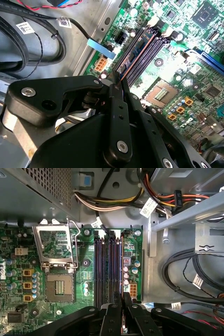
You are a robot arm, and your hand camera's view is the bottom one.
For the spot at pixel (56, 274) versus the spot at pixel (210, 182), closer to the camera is the spot at pixel (210, 182).
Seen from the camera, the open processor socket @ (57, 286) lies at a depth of 200 mm.
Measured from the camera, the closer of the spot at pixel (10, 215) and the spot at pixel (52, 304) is the spot at pixel (10, 215).
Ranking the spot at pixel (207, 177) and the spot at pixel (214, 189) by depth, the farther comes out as the spot at pixel (214, 189).
